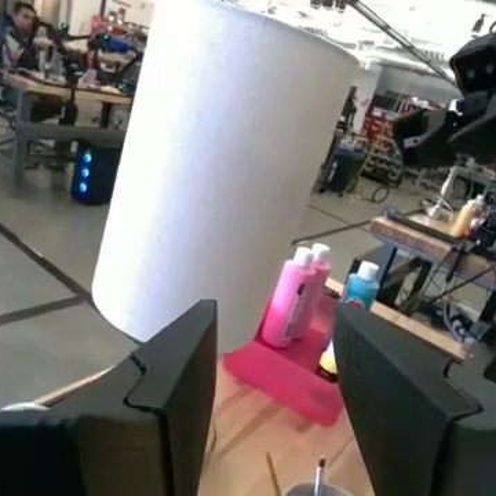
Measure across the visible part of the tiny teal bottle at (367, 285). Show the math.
True size ~ 5.1 cm
Endpoints: (347, 279), (378, 289)
Size in the image = sqrt((378 - 347)**2 + (289 - 279)**2) = 33 px
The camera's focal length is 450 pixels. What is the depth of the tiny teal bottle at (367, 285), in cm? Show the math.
Depth = focal length * true size / size in the image = 450 * 5.1 / 33 = 69.5 cm
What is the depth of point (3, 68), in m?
3.319
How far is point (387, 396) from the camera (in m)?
0.075
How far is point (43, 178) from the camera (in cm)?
407.8
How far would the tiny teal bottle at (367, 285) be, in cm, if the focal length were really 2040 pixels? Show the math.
Depth = focal length * true size / size in the image = 2040 * 5.1 / 33 = 315.3 cm
